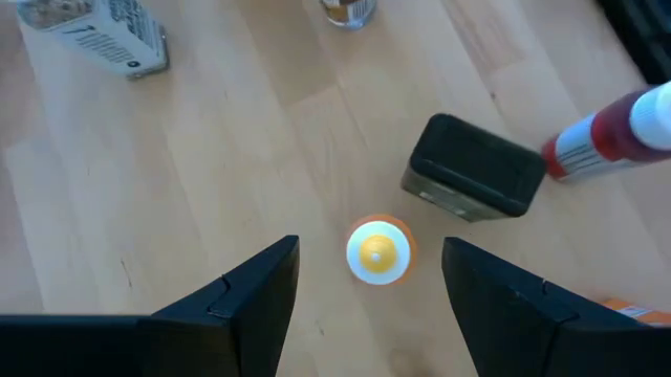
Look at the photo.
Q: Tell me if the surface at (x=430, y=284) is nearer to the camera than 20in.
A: Yes.
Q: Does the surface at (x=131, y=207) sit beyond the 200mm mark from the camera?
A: Yes.
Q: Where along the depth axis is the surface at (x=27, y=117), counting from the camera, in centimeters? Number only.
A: 28.8
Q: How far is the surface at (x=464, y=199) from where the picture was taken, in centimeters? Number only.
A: 16.6
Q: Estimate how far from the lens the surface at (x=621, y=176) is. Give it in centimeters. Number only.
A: 22.2
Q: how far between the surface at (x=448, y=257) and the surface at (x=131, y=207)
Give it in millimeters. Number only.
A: 256
